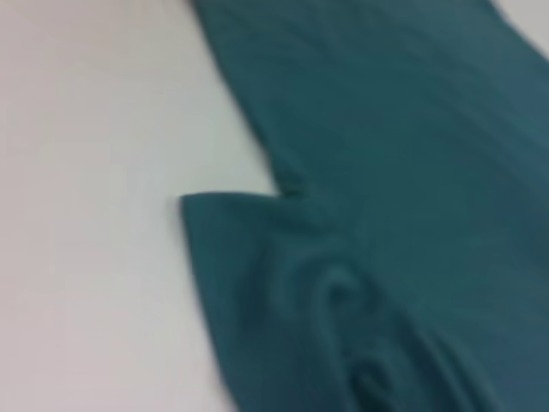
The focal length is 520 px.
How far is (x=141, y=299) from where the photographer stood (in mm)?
250

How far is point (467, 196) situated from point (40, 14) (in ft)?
1.132

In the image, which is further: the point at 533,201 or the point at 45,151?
the point at 533,201

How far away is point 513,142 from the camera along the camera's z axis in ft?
1.654

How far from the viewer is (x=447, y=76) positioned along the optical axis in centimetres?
55.6

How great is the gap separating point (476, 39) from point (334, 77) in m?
0.311

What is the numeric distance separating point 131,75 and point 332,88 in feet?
0.565

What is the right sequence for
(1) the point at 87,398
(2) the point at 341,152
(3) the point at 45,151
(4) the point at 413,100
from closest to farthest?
1. (1) the point at 87,398
2. (3) the point at 45,151
3. (2) the point at 341,152
4. (4) the point at 413,100

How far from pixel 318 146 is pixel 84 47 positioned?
0.180 m

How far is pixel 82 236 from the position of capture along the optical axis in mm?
263

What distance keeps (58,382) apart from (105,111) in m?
0.179

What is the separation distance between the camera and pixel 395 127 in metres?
0.443

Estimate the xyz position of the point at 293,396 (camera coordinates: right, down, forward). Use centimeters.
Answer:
(1.2, 8.8, 24.4)

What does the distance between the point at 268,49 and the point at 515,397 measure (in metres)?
0.326

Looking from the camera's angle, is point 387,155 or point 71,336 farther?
point 387,155

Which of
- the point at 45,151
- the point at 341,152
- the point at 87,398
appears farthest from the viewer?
the point at 341,152

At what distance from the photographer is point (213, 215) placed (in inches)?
11.89

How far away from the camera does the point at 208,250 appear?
0.935 feet

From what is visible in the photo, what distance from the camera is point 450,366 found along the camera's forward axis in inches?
11.06

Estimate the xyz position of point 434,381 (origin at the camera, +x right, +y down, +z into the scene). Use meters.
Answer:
(0.086, 0.090, 0.273)

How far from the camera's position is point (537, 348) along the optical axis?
0.318 metres

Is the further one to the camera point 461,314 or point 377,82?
point 377,82

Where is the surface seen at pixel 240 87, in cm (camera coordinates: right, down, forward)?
(-2.2, -9.4, 40.4)
